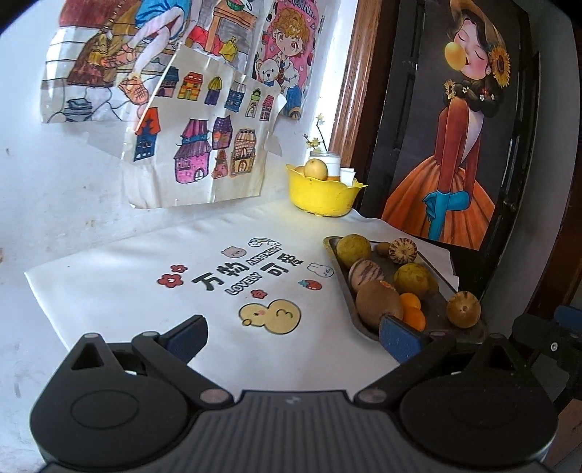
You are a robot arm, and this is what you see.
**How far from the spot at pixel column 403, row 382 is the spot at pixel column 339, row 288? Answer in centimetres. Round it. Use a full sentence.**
The straight-line distance between the spot at pixel column 339, row 288 and the spot at pixel column 403, row 382 is 30 cm.

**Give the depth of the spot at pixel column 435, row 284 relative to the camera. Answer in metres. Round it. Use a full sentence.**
Relative to the camera, the spot at pixel column 435, row 284 sits at a depth of 0.35 m.

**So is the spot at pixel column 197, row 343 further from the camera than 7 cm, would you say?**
Yes.

